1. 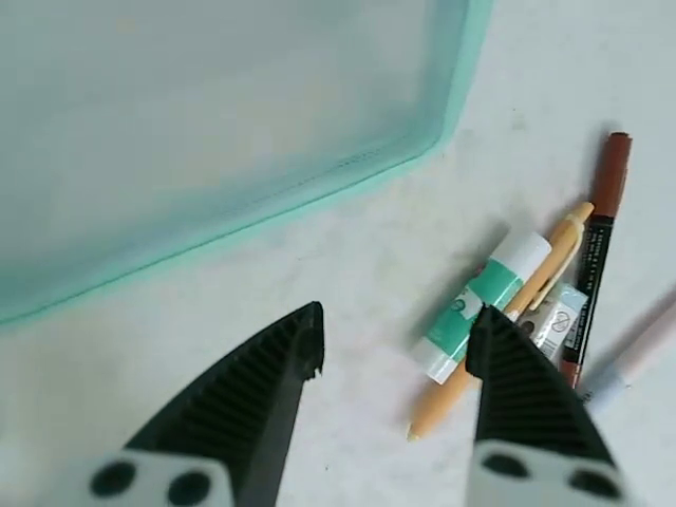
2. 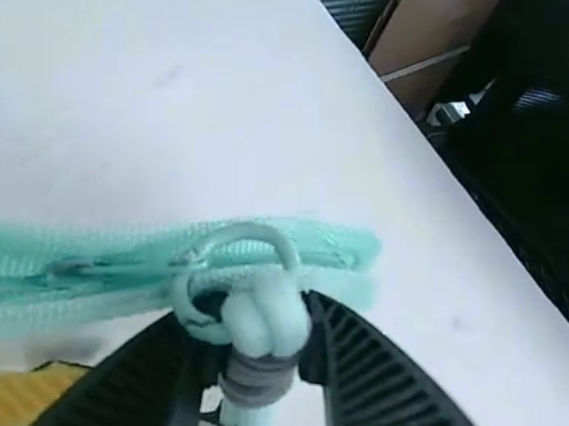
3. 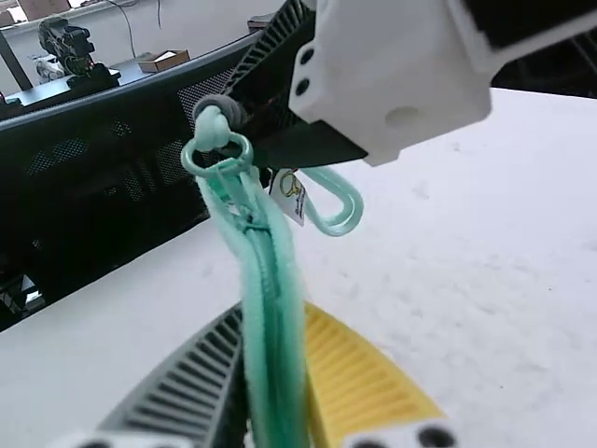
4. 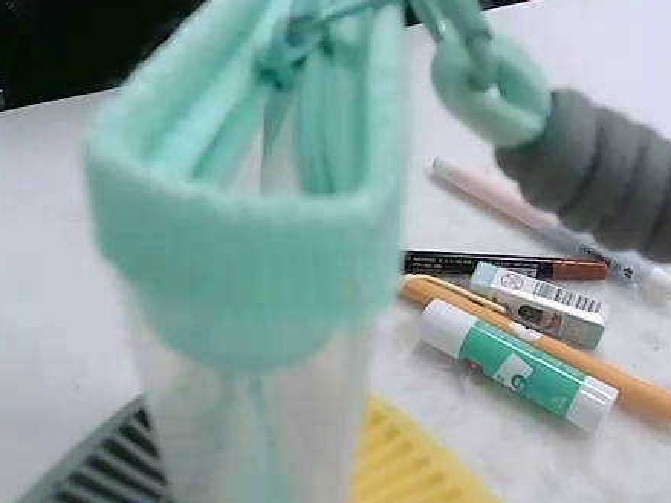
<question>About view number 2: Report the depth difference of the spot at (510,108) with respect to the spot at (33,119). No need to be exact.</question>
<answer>25 centimeters.</answer>
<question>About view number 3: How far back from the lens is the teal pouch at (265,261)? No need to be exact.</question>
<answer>13 centimeters.</answer>
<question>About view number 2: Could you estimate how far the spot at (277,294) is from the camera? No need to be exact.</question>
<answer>12 centimeters.</answer>
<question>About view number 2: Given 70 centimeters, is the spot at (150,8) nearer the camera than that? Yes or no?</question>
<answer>Yes.</answer>
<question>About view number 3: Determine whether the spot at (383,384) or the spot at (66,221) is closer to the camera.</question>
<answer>The spot at (383,384).</answer>
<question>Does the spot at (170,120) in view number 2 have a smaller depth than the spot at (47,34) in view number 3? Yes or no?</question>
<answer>Yes.</answer>
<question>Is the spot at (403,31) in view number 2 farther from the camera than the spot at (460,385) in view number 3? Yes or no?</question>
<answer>Yes.</answer>
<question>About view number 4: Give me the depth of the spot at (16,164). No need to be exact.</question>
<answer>40 centimeters.</answer>
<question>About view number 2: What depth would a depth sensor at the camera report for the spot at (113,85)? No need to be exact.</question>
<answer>42 centimeters.</answer>
